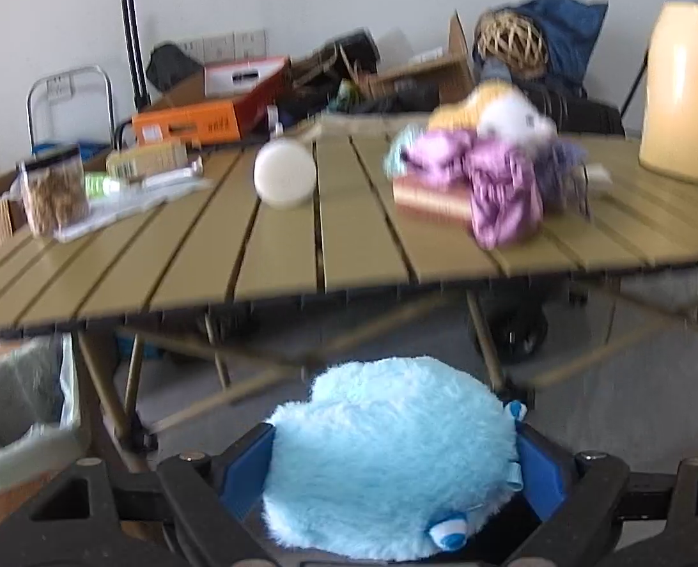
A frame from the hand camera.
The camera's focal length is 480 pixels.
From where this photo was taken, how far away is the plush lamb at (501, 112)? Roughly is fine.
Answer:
36 cm.
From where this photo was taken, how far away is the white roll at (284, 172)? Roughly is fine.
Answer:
44 cm.
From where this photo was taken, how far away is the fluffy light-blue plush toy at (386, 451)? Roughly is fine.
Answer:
12 cm.
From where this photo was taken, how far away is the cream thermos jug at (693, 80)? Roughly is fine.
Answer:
46 cm.
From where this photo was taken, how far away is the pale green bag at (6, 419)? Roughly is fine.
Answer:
55 cm.
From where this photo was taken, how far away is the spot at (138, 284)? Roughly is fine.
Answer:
33 cm.
